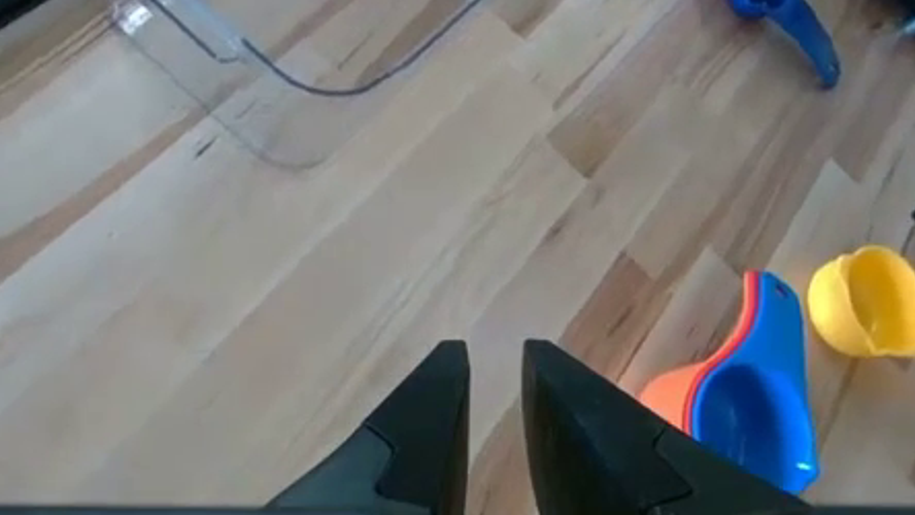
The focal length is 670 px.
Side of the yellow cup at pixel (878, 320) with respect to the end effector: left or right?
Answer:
Right.
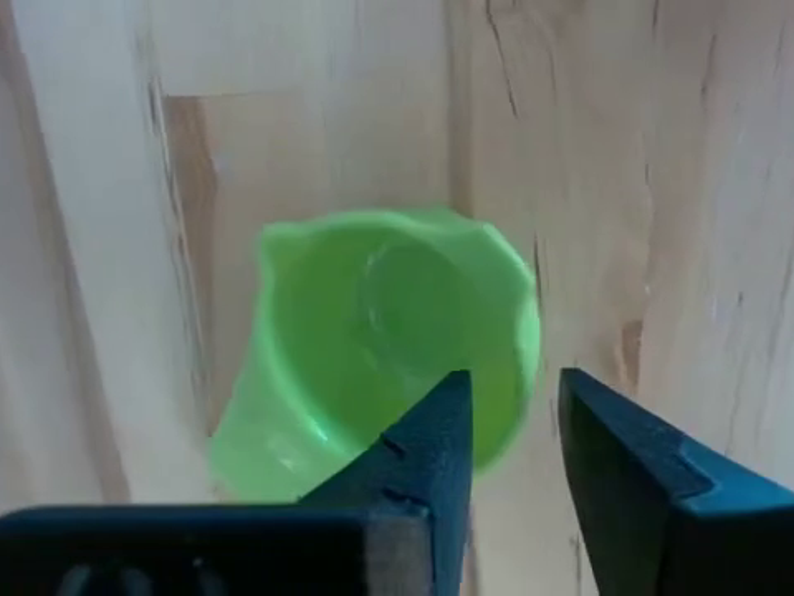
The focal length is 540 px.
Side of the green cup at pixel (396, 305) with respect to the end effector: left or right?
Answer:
Left.
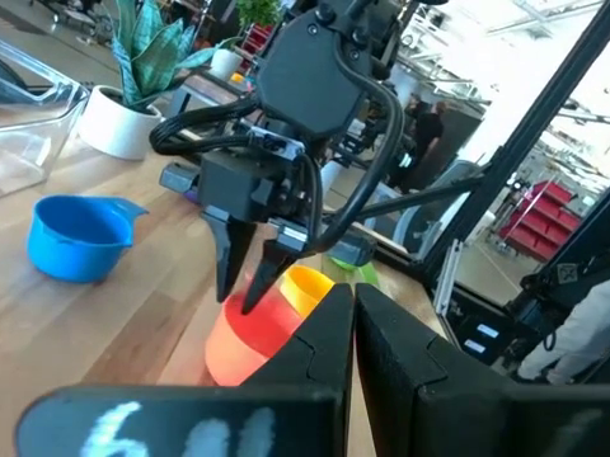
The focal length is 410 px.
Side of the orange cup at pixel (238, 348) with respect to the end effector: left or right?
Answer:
Left.
